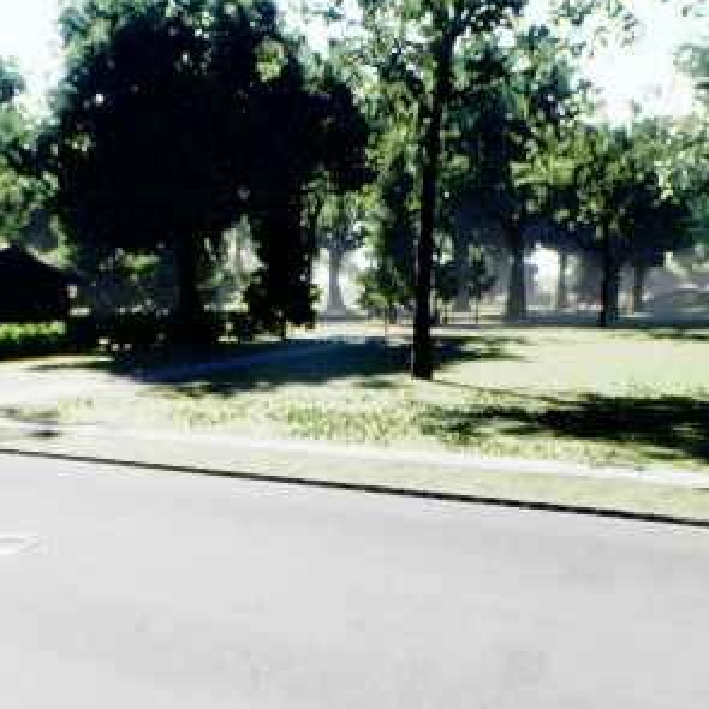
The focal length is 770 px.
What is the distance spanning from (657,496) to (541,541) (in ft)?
10.5

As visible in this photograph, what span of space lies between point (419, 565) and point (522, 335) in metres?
56.9

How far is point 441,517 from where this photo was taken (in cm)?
1211

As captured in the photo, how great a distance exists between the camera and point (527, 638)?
298 inches

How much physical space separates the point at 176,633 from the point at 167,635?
0.35 feet

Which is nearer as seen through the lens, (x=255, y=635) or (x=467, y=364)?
(x=255, y=635)

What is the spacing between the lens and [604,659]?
7038 millimetres

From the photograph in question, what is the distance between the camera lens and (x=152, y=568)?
390 inches

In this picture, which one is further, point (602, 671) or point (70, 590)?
point (70, 590)

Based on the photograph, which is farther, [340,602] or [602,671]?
[340,602]

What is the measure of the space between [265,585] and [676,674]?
4843mm

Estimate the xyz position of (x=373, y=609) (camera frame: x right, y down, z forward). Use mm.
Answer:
(221, 2928, 8402)

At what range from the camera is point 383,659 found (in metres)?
7.13

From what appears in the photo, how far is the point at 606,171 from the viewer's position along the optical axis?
2686 inches

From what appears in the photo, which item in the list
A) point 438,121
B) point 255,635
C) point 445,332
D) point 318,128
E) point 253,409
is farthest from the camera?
point 445,332

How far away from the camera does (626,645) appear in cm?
734

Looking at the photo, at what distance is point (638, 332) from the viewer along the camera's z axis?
6623 centimetres

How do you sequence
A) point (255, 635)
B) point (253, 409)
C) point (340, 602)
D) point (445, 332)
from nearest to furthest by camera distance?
point (255, 635)
point (340, 602)
point (253, 409)
point (445, 332)

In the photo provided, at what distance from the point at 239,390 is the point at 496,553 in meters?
20.5

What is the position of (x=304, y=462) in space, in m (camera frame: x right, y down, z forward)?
(-1.05, 2.34, 16.00)

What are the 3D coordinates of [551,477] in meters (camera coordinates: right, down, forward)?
(3.74, 2.38, 14.33)

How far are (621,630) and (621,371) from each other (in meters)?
28.6

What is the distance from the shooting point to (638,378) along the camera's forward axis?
1251 inches
